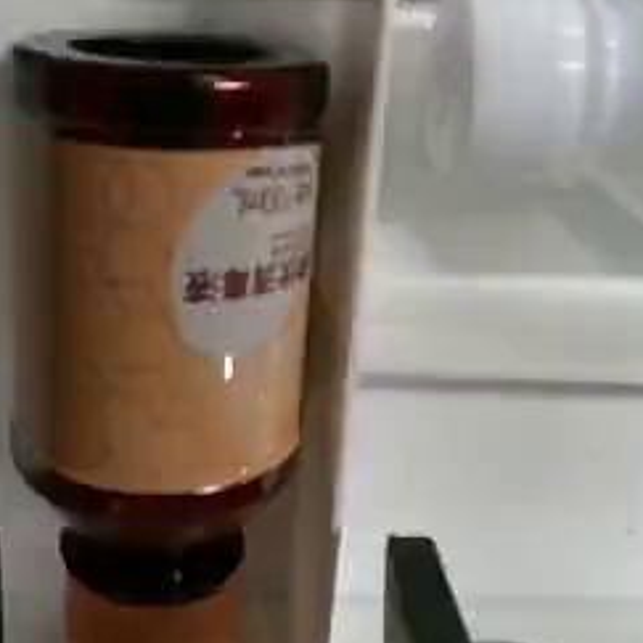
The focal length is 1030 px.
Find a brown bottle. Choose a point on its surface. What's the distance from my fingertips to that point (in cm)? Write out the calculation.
Where the fingertips would meet: pixel (196, 578), depth ≈ 15.6 cm
Brown bottle: pixel (168, 149), depth ≈ 12.8 cm
Ahead = object depth − fingertip depth = 12.8 − 15.6 = -2.8 cm
Right of the fingertips ≈ -0.2 cm
Down from the fingertips ≈ -6.3 cm
Distance = √(ahead² + right² + down²) = √((-2.8)² + (-0.2)² + (-6.3)²) = 6.9 cm
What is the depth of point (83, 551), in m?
0.158
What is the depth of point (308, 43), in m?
0.163
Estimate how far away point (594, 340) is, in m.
0.166
